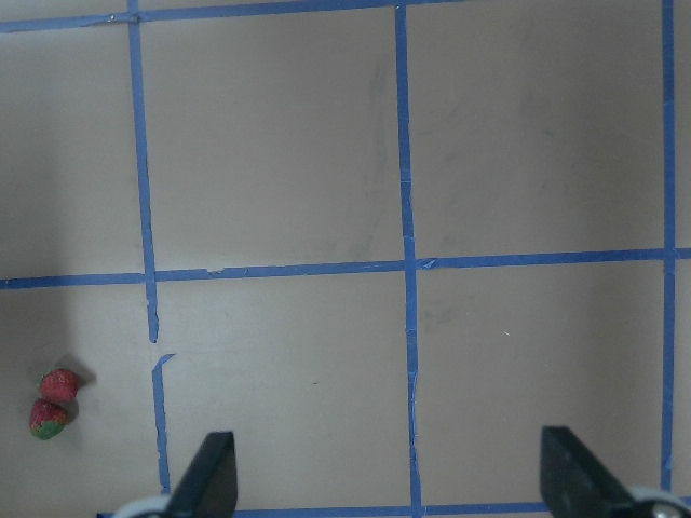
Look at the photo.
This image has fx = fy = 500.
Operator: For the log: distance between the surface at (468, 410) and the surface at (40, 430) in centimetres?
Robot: 39.5 centimetres
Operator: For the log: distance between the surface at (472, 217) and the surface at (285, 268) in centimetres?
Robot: 17.9 centimetres
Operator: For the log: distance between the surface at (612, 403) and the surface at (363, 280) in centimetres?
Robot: 26.1 centimetres
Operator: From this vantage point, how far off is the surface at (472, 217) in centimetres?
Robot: 46.1 centimetres
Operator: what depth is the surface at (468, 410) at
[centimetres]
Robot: 47.4 centimetres
